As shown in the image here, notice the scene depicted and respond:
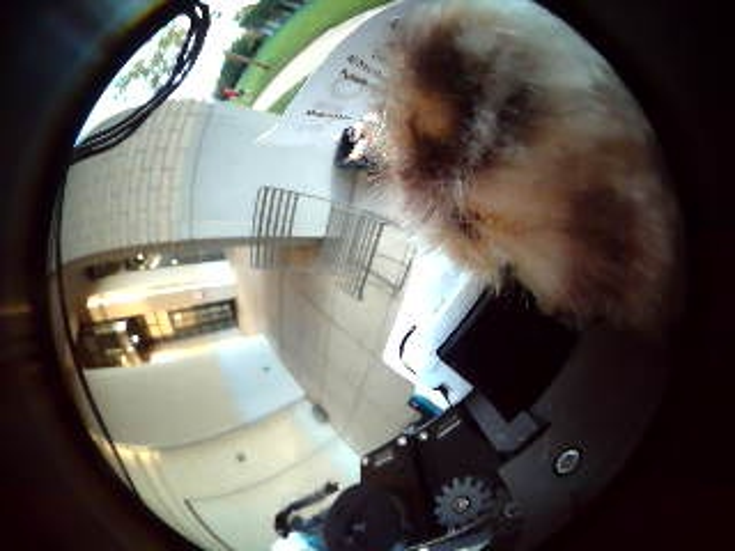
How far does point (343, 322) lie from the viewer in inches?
67.72

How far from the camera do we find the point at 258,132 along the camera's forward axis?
2.400ft

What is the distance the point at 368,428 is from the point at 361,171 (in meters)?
2.796

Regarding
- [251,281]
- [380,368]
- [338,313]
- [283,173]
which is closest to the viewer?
[283,173]

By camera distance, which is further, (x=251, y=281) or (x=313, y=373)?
(x=251, y=281)

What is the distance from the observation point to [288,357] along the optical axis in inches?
113.63

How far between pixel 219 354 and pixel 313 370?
243.9 centimetres

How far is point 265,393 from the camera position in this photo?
2.397 m

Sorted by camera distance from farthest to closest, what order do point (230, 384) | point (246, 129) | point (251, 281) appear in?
point (251, 281) → point (230, 384) → point (246, 129)

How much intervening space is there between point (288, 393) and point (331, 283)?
2442 millimetres

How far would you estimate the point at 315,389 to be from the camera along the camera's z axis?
2357 millimetres

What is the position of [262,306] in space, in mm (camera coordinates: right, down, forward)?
(-2247, 779, 3451)

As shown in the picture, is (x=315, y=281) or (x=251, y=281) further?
(x=251, y=281)

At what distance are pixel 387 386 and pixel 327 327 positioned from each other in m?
0.908

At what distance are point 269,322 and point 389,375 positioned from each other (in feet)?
9.502

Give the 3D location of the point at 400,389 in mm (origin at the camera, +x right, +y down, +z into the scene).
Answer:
(311, 1046, 1345)

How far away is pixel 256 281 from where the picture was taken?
359.0cm

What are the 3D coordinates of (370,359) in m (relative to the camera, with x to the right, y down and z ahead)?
(0.050, 0.829, 1.532)

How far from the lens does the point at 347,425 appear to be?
1971mm

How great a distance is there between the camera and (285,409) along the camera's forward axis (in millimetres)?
2270

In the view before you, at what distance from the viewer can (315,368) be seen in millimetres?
2241

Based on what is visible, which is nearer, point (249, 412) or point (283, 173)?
point (283, 173)

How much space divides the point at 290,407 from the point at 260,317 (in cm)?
220.5
